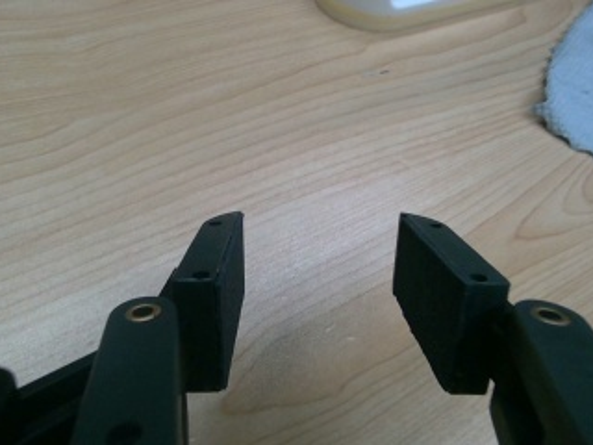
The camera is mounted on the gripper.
The spot at column 60, row 332 lies at roughly 119 millimeters from the camera.
The range from the camera to the spot at column 573, row 91 is 226 millimeters.
The distance between the lens and the spot at column 486, row 86 is 220 millimeters.
A string stretched from the spot at column 164, row 275 to the spot at column 555, row 184 would measure 174 millimeters.
